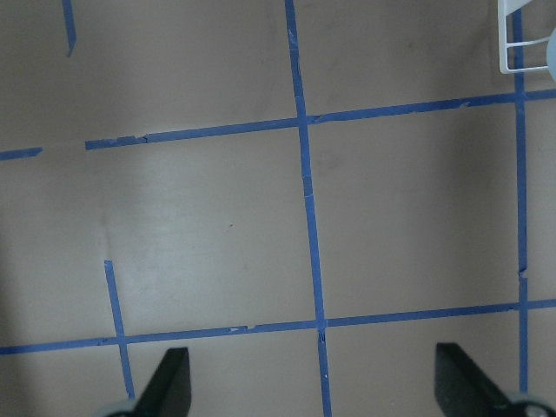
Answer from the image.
The estimated depth of pixel (377, 187) from the camera is 0.459 m.
A string stretched from pixel (3, 325) to pixel (266, 142) would measure 0.400 m.
Pixel (501, 283) lies at roughly 0.471 m from the camera.
The vector from pixel (450, 188) to pixel (37, 119) has a length of 0.477 m.
Pixel (501, 283) and pixel (36, 130) are 0.567 m apart.
Pixel (266, 142) is at a depth of 0.456 m.
